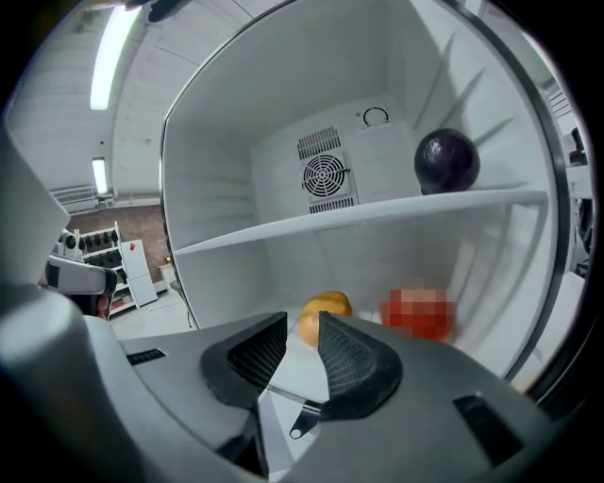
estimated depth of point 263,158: 30.4 centimeters
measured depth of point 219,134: 23.0 centimeters
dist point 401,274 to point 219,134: 45.3 centimeters
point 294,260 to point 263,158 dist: 25.1 centimeters
